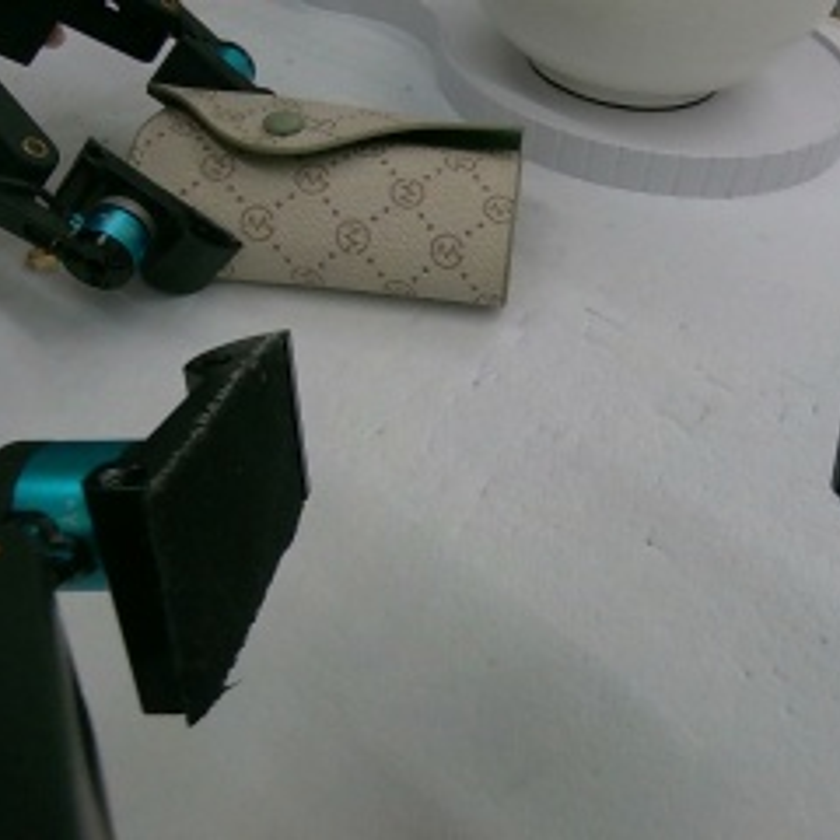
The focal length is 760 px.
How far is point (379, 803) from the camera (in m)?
0.12
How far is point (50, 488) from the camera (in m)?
0.08
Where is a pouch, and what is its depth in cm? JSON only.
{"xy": [348, 173], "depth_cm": 19.9}
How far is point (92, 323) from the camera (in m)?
0.19
